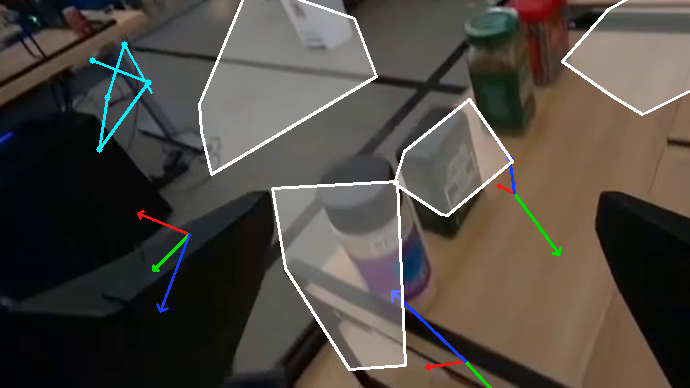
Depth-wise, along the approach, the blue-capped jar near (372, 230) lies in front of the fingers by 0.12 m.
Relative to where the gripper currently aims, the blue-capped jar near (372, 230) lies 0.02 m left and 0.08 m down.
